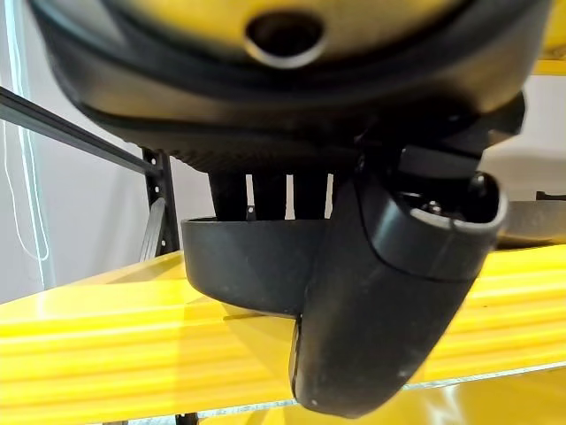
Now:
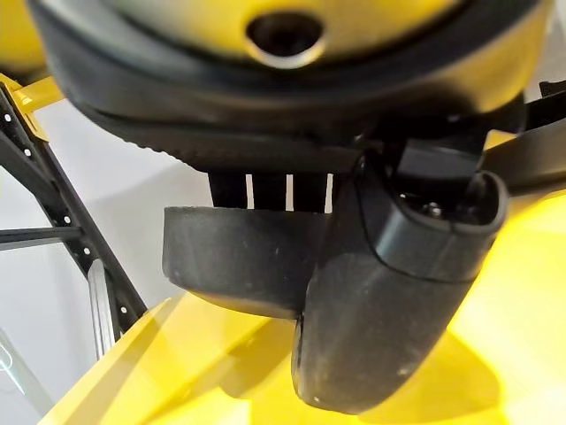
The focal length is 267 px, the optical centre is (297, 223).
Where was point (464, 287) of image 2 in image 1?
on the gripper
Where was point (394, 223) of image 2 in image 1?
moved
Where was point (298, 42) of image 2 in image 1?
on the gripper
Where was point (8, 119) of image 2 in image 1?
hidden
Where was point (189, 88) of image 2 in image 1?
on the gripper
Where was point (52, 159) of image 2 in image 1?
hidden
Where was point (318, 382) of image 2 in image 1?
moved
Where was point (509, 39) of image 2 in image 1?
on the gripper
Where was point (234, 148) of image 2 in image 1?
on the gripper
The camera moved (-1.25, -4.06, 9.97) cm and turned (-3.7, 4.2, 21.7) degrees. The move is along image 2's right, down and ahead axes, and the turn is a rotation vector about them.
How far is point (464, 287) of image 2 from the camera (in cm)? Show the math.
Match in image 1: it moves with the camera, so can't triangulate
Depth: about 5.9 cm
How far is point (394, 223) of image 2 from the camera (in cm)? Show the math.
Match in image 1: it moved, so can't triangulate
Depth: about 5.3 cm
